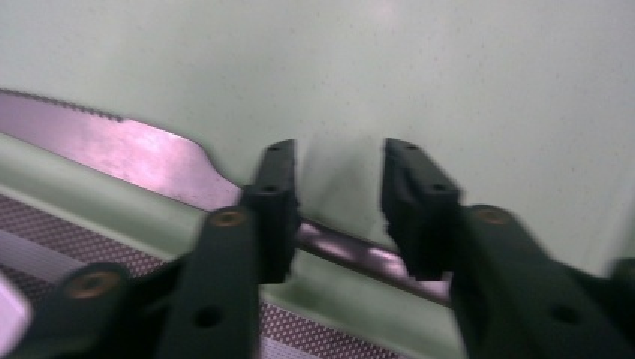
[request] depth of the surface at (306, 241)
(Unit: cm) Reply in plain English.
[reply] It's roughly 11.7 centimetres from the lens.
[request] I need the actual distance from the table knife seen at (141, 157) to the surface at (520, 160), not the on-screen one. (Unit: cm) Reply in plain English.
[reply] Roughly 13.8 centimetres.
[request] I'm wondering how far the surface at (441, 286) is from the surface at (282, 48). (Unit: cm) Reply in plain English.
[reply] My estimate is 10.0 centimetres.
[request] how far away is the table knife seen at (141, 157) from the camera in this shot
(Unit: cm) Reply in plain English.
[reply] The camera is 11.4 centimetres from the table knife seen at (141, 157).
